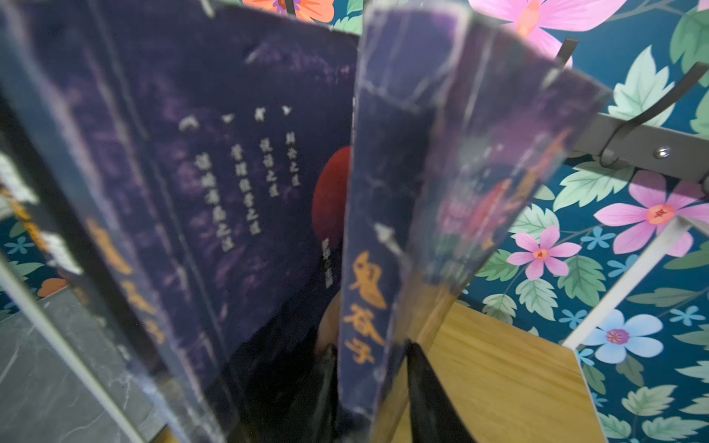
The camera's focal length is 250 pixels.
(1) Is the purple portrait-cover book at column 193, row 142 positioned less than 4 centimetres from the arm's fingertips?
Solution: nope
